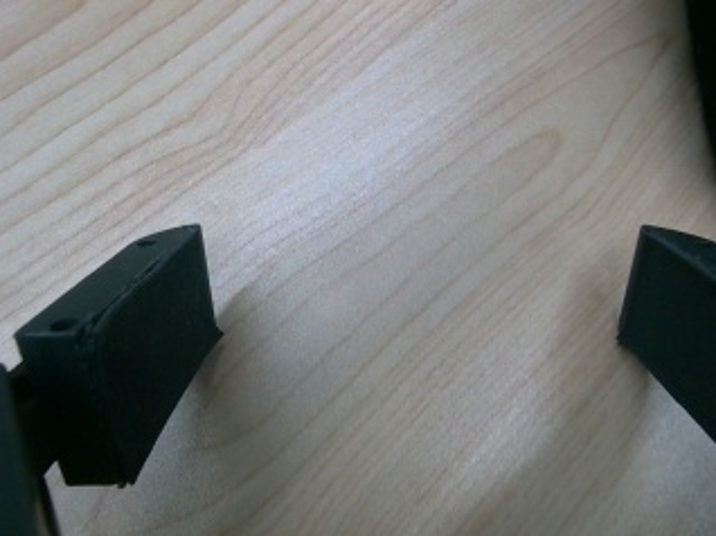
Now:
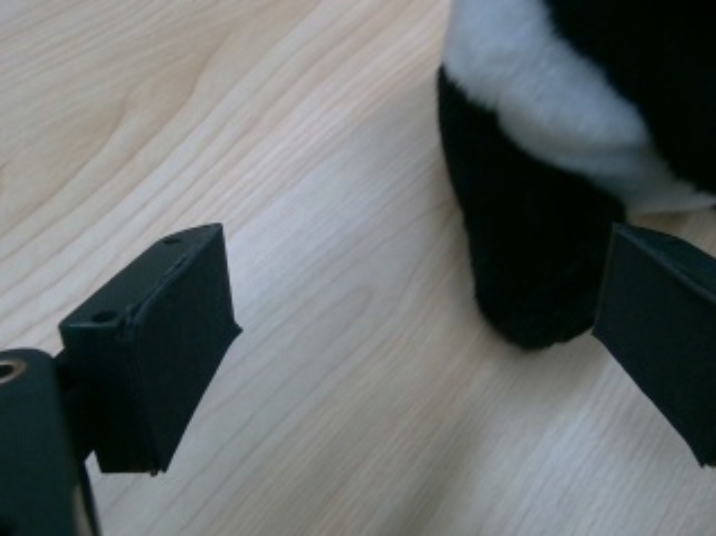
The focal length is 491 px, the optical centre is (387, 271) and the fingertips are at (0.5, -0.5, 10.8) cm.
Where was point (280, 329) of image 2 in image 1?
[438, 177]
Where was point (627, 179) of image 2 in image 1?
out of view
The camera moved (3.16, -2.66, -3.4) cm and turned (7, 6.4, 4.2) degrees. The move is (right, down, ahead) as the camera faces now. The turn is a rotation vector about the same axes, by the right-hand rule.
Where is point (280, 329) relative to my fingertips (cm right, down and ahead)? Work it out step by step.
Match in image 1: (438, 177)
Lens distortion: small
Corrected for the turn = (438, 177) rotated by (-7, -6.4, -4.2) degrees = (378, 237)
Parallax in x = 378 - 280 = 98 px
Pixels from centre = 378 - 387 = -9 px
Depth = (focal length × move right - pixels from centre × move ahead) / parallax = (491 × 3.16 - (-9) × (-3.4)) / 98 = (1551.56 - 30.6) / 98 = 1520.96 / 98 = 15.5 cm
Right of the camera = (x - centre x) × depth / focal length = (280 - 387) × 15.5 / 491 = -3.4 cm
Down from the camera = (y - centre y) × depth / focal length = (329 - 271) × 15.5 / 491 = 1.8 cm
From the fingertips = (right, down, depth) - fingertips = (-3.4, 1.8, 15.5) - (0.5, -0.5, 10.8) = (-3.9, 2.3, 4.7) cm
Between the fingers? no
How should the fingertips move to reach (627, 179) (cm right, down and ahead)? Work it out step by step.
Match in image 1: out of view, so can't triangulate
Depth by eye ≈ 14.6 cm
Right of the camera = (x - centre x) × depth / focal length = (627 - 387) × 14.6 / 491 = 7.1 cm
Down from the camera = (y - centre y) × depth / focal length = (179 - 271) × 14.6 / 491 = -2.7 cm
From the fingertips = (right, down, depth) - fingertips = (7.1, -2.7, 14.6) - (0.5, -0.5, 10.8) = (6.6, -2.2, 3.8) cm
Between the fingers? no
